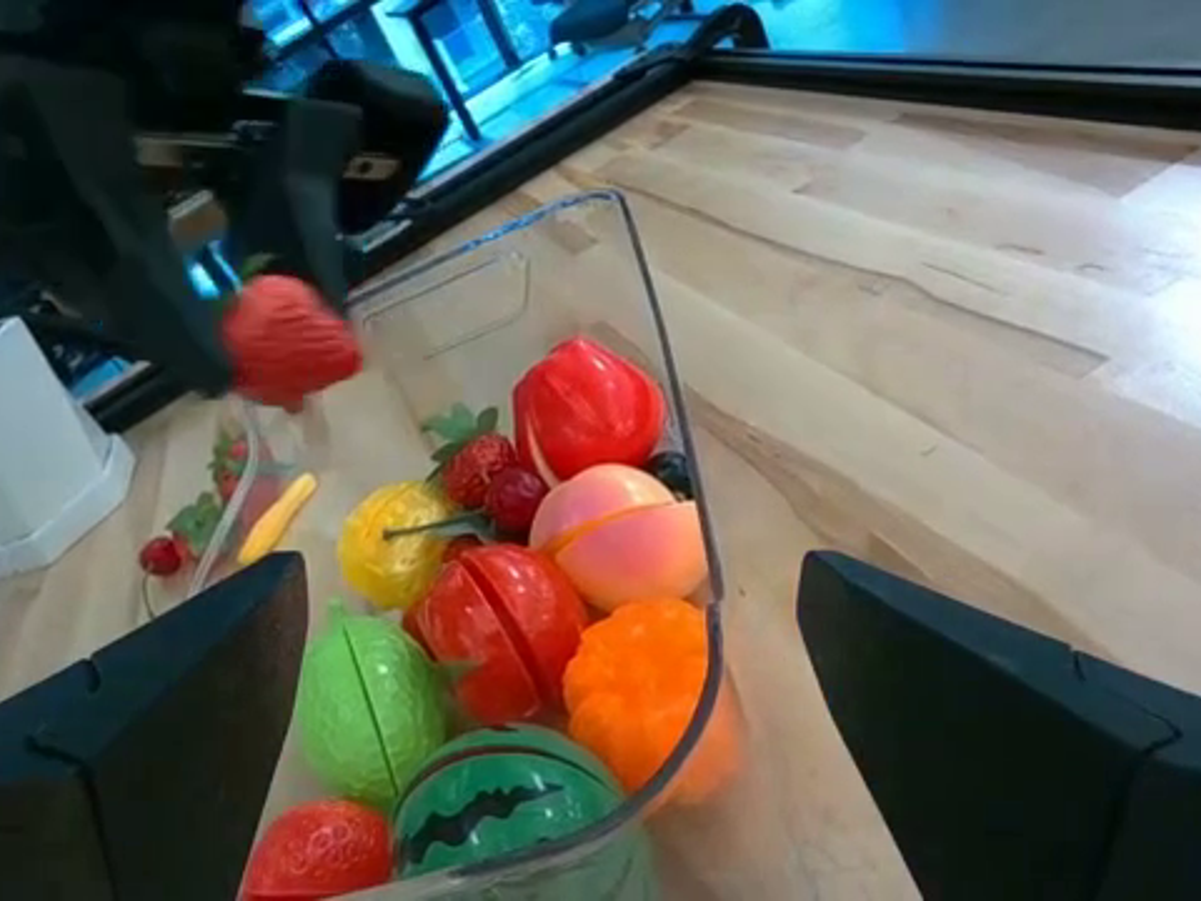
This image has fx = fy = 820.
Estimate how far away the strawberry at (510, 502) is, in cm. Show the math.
True size ≈ 2.4 cm
Edge pixels: (498, 530), (526, 469)
Size in pixels = √((526 - 498)² + (530 - 469)²) = 67 px
Depth = focal length · true size / size in pixels = 820 · 2.4 / 67 = 29.4 cm
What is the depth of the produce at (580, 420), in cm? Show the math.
True size ≈ 5.6 cm
Edge pixels: (533, 468), (634, 367)
Size in pixels = √((634 - 533)² + (468 - 367)²) = 143 px
Depth = focal length · true size / size in pixels = 820 · 5.6 / 143 = 32.1 cm
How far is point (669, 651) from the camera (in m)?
0.214
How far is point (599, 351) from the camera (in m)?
0.316
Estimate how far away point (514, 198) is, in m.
0.702
